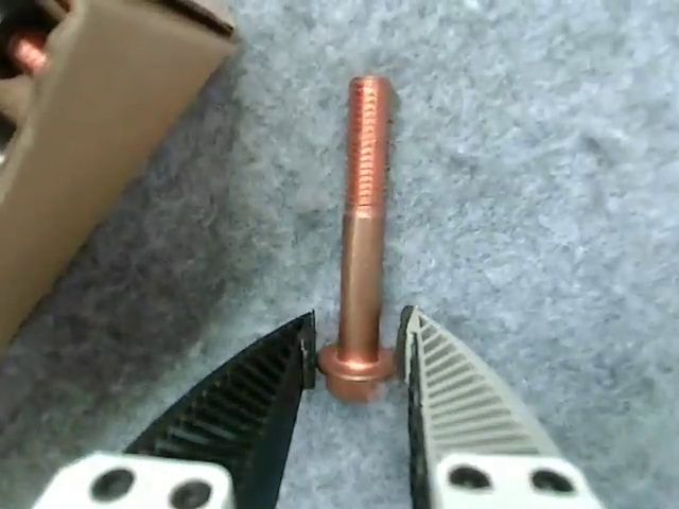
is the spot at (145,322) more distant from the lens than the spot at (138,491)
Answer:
yes
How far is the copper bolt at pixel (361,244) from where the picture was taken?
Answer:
about 11 cm
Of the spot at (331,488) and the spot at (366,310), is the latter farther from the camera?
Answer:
no
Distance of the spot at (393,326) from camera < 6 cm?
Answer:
no
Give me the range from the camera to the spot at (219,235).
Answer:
about 12 cm
